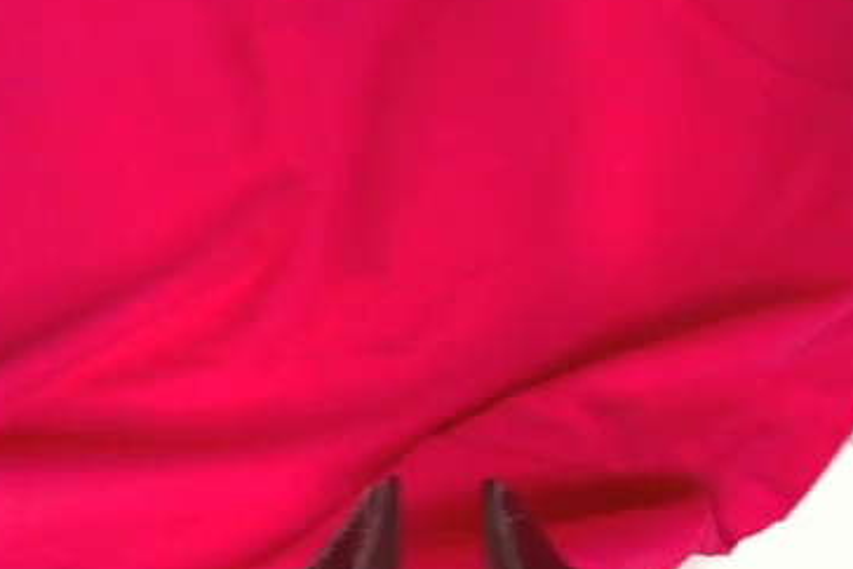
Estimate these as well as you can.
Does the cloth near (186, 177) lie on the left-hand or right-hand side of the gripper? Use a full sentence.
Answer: With respect to the fingers, the cloth near (186, 177) is located on the left.
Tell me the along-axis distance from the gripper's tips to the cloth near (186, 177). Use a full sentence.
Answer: Looking down the gripper's axis, the fingertips are behind the cloth near (186, 177) by 13.6 cm.
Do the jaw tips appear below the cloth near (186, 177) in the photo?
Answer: Yes.
